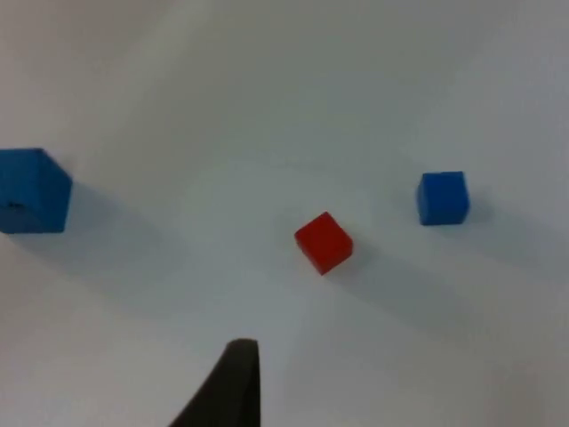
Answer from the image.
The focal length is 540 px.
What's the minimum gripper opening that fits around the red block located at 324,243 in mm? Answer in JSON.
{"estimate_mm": 31}

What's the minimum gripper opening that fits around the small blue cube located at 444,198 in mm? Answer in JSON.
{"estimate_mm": 36}

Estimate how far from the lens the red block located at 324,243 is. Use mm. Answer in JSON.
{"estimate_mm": 369}

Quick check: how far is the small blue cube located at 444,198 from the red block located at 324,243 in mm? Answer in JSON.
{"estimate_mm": 87}

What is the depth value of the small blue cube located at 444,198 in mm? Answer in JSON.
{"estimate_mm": 373}

